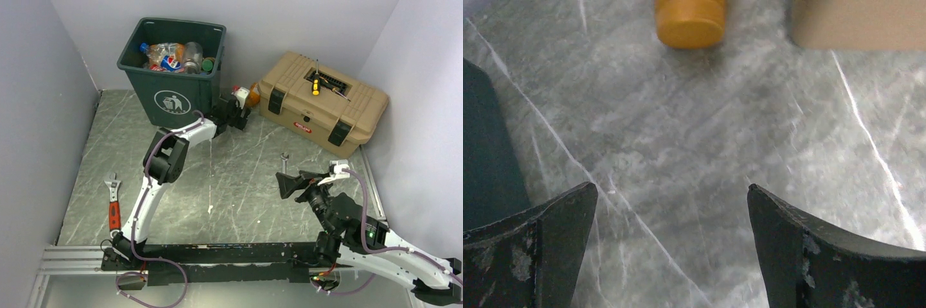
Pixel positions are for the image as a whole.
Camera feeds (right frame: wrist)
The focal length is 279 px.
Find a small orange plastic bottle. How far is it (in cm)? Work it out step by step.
Pixel: (690, 19)
Opposite edges: (656, 24), (725, 24)
Size in the image = 725 − 656 = 69 px
Actual size ≈ 3.9 cm
Depth = focal length × actual size ÷ size in the image = 279 × 3.9 ÷ 69 = 15.8 cm
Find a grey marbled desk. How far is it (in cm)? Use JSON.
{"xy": [720, 147], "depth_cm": 17.1}
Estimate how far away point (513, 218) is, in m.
0.095
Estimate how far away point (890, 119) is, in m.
0.162
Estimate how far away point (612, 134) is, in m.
0.180
